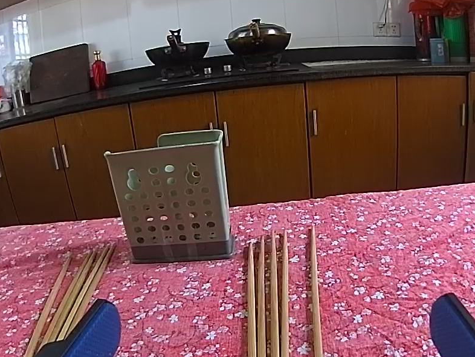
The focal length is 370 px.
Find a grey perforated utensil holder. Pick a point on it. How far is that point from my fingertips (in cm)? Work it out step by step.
Where the fingertips would meet: at (279, 296), depth ≈ 12.9 cm
Grey perforated utensil holder: at (171, 189), depth ≈ 40.1 cm
Ahead = object depth - fingertip depth = 40.1 - 12.9 = 27.2 cm
Right of the fingertips ≈ -11.7 cm
Down from the fingertips ≈ -4.1 cm
Distance = √(ahead² + right² + down²) = √(27.2² + (-11.7)² + (-4.1)²) = 29.9 cm
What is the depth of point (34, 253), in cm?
45.3
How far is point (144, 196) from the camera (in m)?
0.41
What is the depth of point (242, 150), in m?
1.59
